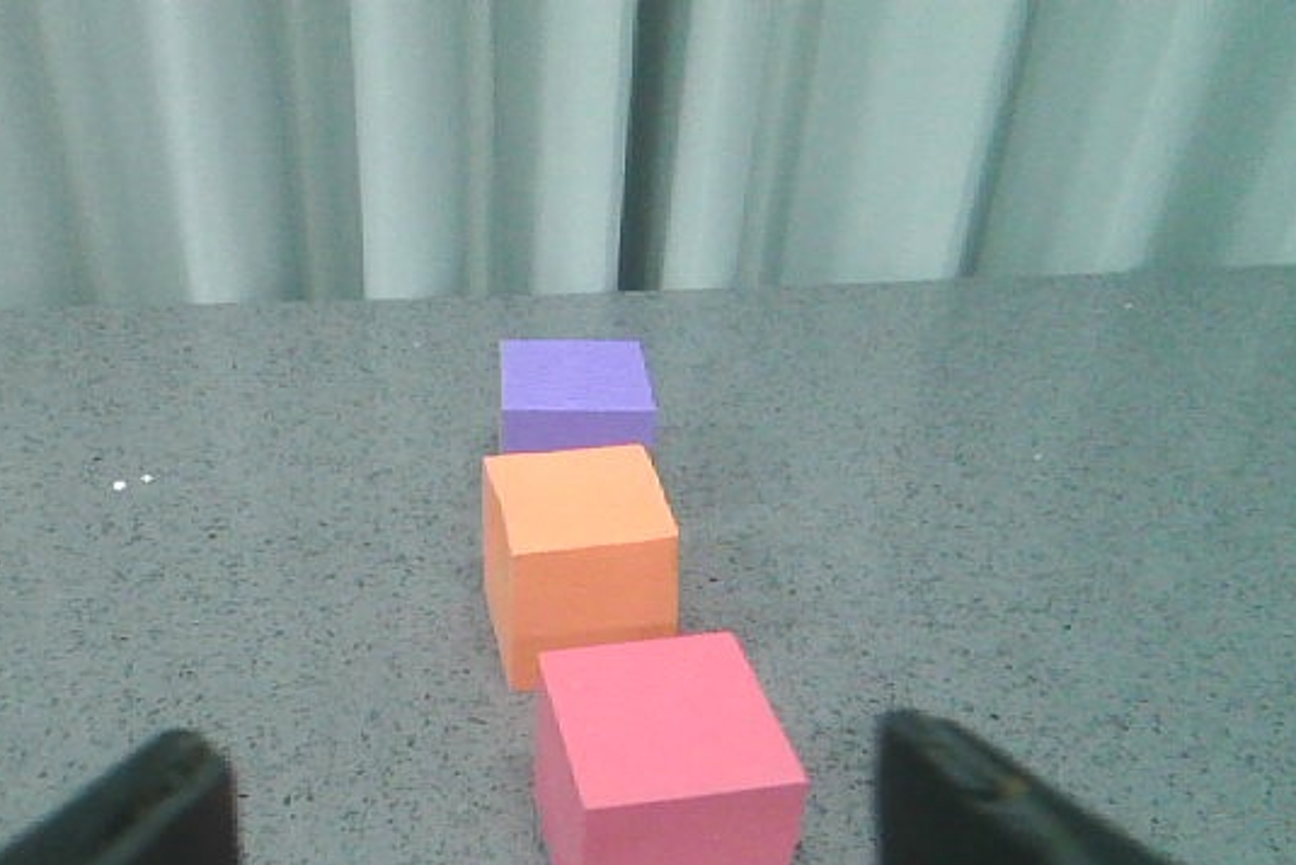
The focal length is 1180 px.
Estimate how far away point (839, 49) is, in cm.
65.7
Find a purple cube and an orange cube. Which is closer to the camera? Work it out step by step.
Purple cube: pixel (572, 393), depth ~ 47.0 cm
Orange cube: pixel (577, 519), depth ~ 39.6 cm
Comparison: 39.6 < 47.0
Closer to the camera: orange cube
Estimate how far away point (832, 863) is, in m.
0.36
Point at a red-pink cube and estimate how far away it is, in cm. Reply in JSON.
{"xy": [674, 781], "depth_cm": 30.4}
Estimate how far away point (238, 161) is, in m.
0.63
